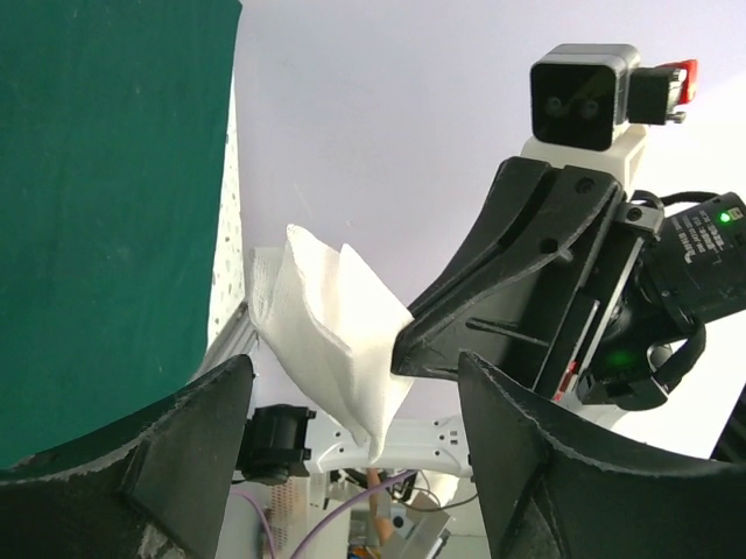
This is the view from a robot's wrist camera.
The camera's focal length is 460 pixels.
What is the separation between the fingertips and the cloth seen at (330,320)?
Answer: approx. 19 millimeters
